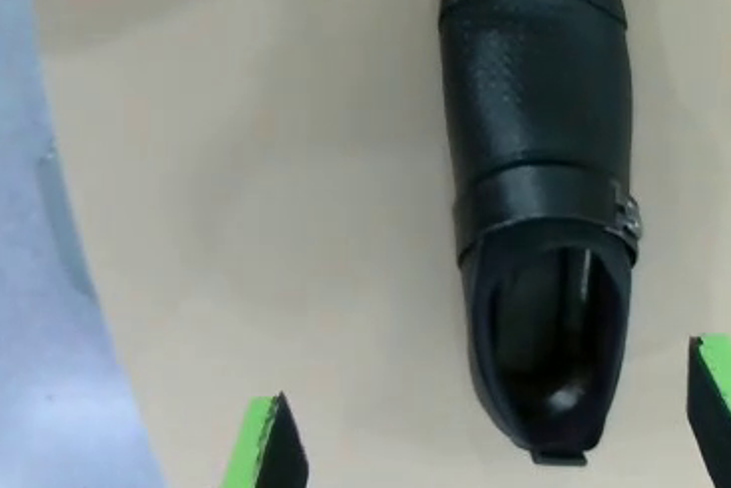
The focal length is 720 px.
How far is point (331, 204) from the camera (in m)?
0.366
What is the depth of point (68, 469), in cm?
149.6
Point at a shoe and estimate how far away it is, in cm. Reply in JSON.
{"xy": [538, 100], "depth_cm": 29.0}
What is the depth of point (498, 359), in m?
0.310
